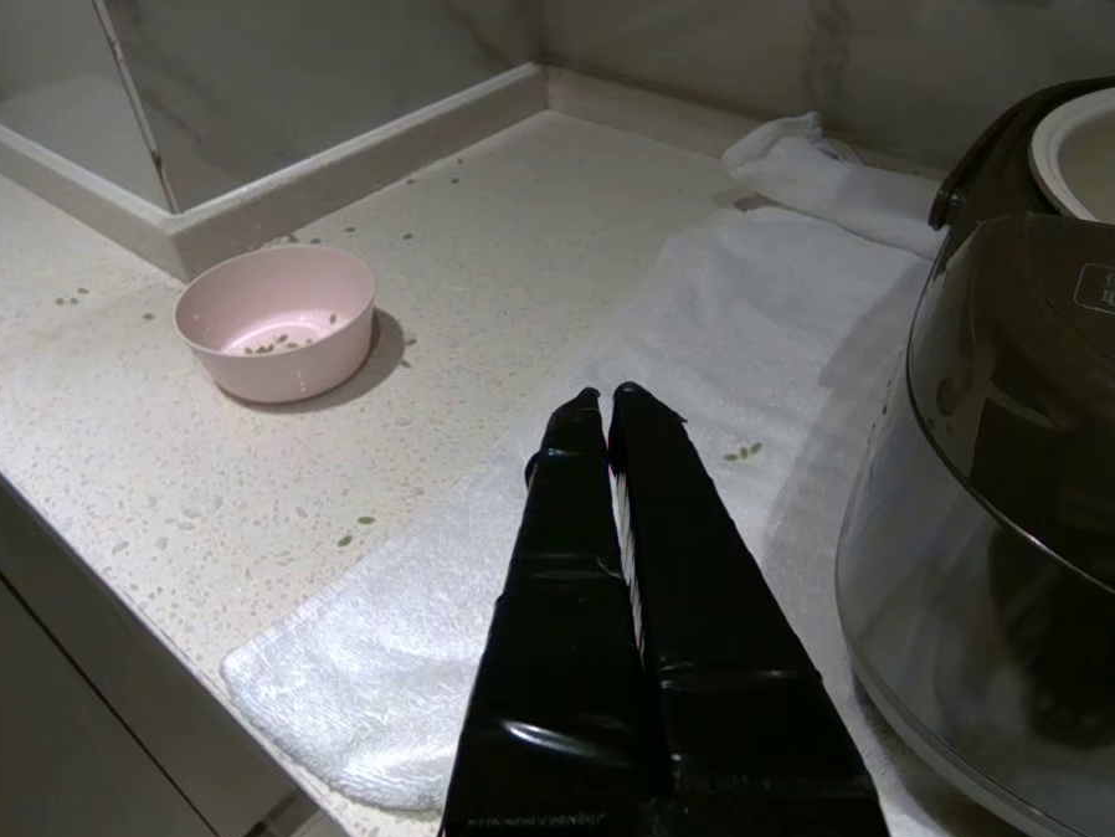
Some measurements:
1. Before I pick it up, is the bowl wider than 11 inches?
No.
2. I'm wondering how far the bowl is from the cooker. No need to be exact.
My estimate is 19 inches.
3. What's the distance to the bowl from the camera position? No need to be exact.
I'd estimate 21 inches.
